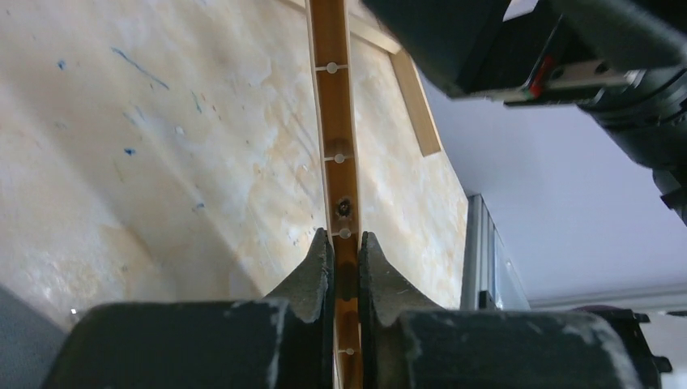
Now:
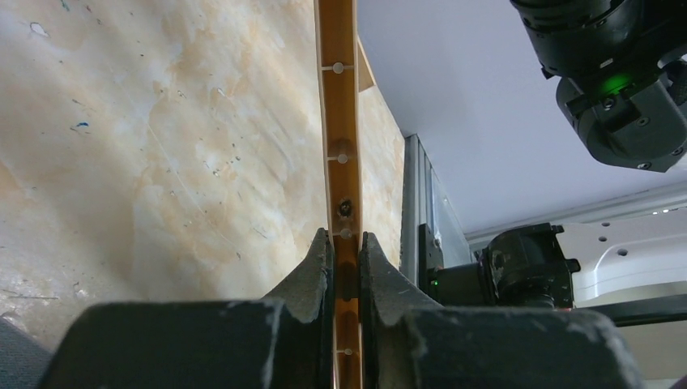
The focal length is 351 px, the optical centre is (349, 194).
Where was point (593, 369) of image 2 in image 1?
on the gripper
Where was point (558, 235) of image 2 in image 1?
[642, 325]
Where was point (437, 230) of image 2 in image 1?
[498, 297]
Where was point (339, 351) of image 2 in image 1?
moved
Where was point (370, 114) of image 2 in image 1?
[435, 177]
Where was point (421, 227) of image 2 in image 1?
[482, 293]
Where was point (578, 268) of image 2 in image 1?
[668, 369]
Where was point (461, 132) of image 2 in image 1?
[528, 195]
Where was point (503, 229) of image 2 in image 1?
[574, 302]
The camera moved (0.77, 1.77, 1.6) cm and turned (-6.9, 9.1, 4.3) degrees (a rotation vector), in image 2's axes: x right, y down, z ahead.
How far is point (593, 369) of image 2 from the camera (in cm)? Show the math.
Same point in image 1: it moves with the camera, so can't triangulate
Depth ≈ 3.0 cm
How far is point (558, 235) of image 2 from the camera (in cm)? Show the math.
Same point in image 1: (642, 325)
Lens distortion: small
With the camera's turn undone = (642, 325) rotated by (6.9, -9.1, -4.3) degrees = (557, 250)
Shift in y = 250 − 235 = 15 px
Pixels from centre = 250 − 194 = 56 px
Depth = (focal length × move down − pixels from centre × move ahead) ÷ shift = (351 × 1.77 − 56 × 1.6) ÷ 15 = (621.27 − 89.6) ÷ 15 = 531.67 ÷ 15 = 35.4 cm
